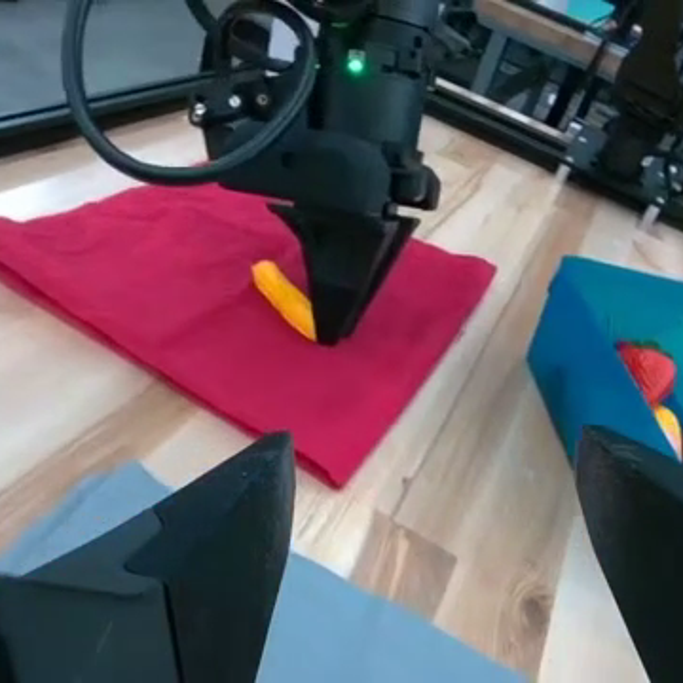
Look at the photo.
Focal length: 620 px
Best lateral move for the gripper to clear the blue tub at 659,304: left.
For it to be horizontally centred in the picture, the red strawberry at 649,367 would have to travel to the left.
